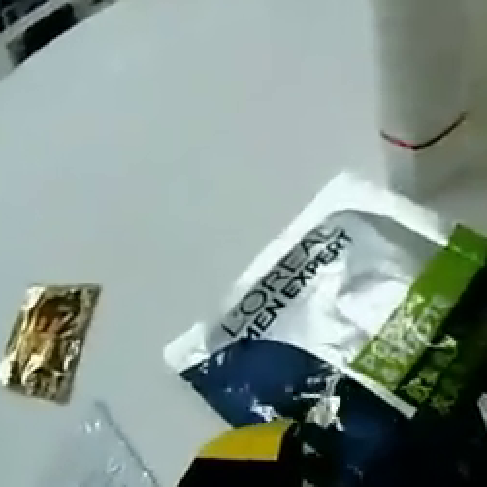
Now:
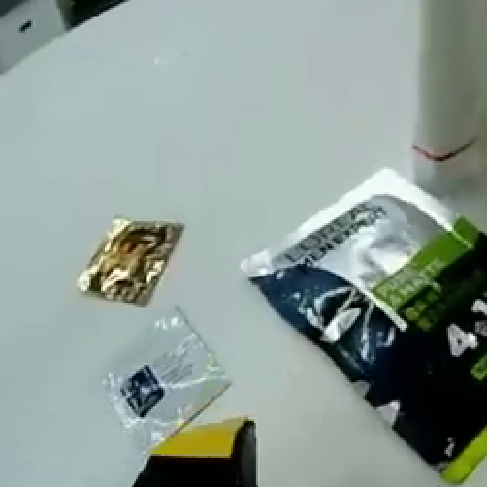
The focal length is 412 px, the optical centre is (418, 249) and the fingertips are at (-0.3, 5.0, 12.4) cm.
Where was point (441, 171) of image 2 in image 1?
[423, 164]
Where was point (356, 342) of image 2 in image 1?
[342, 449]
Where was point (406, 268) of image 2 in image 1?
[396, 319]
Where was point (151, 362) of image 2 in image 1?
[80, 484]
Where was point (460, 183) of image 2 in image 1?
[452, 177]
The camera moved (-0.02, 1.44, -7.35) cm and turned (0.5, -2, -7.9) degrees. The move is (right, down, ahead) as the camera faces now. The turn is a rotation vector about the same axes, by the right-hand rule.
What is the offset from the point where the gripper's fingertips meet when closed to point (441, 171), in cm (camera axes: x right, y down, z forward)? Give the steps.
In image 1: (423, 164)
Lens distortion: small
Corrected for the turn = (423, 164) rotated by (-0.5, 2, 7.9) degrees = (449, 170)
Shift in x = 449 - 441 = 8 px, too small to triangulate
Depth ≈ 24.5 cm
Right of the camera = (x - centre x) · depth / focal length = (441 - 418) · 24.5 / 412 = 1.4 cm
Down from the camera = (y - centre y) · depth / focal length = (171 - 249) · 24.5 / 412 = -4.6 cm
From the fingertips = (right, down, depth) - fingertips = (1.4, -4.6, 24.5) - (-0.3, 5.0, 12.4) = (1.7, -9.6, 12.1) cm
Would closing now pinch that exact spot? no
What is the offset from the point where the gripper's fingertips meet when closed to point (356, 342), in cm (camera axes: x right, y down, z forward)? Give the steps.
In image 1: (342, 449)
Lens distortion: too large to triangulate
Depth ≈ 19.2 cm
Right of the camera ≈ -3.0 cm
Down from the camera ≈ 4.5 cm
From the fingertips = (right, down, depth) - fingertips = (-3.0, 4.5, 19.2) - (-0.3, 5.0, 12.4) = (-2.7, -0.5, 6.8) cm
Would closing now pinch that exact spot? no
